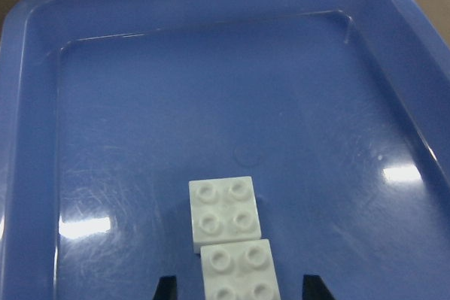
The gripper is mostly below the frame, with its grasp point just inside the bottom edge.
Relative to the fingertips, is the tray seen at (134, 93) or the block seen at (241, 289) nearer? The block
